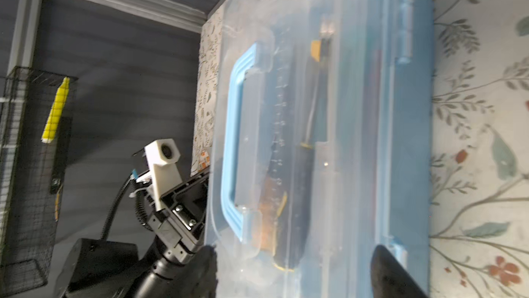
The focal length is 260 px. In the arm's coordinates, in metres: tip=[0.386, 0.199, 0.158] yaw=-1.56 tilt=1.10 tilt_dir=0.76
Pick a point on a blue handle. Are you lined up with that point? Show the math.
Blue handle: pixel (244, 63)
Going straight down, the gripper lands at: (456, 222)
Offset right in the image ≈ -0.084 m
Offset up in the image ≈ 0.109 m
Image right, in the arm's axes = (cos(yaw), sin(yaw)) = (cos(-1.56), sin(-1.56)) = (0.011, -1.000)
Image up, in the arm's axes = (-sin(yaw), cos(yaw)) = (1.000, 0.011)
Move = offset right × image right + offset up × image up = -0.084 × (0.011, -1.000) + 0.109 × (1.000, 0.011) = (0.108, 0.085) m
New position = tip + move = (0.386, 0.199) + (0.108, 0.085) = (0.494, 0.284) m
Distance to move = √(0.108² + 0.085²) = 0.137 m
Lined up (within 0.02 m)? 0.137 ≥ 0.02, so no
